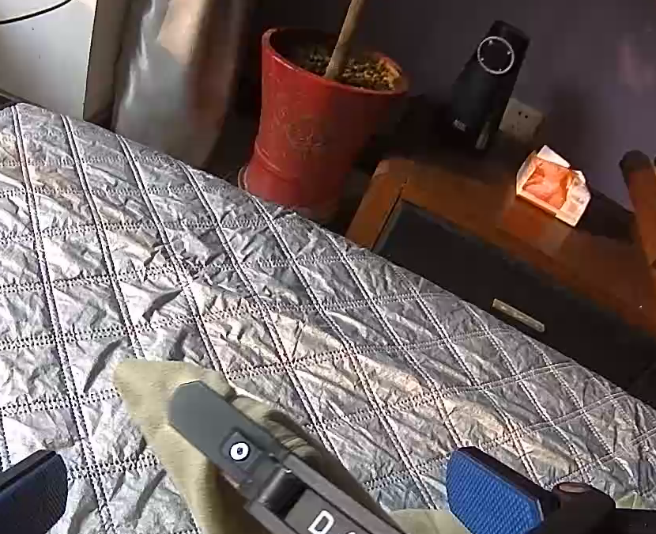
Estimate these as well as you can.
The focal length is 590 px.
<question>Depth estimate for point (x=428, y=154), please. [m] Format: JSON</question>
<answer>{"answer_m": 1.00}</answer>
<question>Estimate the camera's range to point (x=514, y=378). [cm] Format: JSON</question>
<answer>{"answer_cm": 46}</answer>
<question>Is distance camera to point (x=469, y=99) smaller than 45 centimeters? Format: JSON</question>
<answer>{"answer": false}</answer>
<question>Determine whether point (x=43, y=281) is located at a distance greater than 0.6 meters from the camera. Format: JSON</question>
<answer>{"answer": false}</answer>
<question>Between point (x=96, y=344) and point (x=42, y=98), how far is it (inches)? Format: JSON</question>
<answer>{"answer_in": 32}</answer>
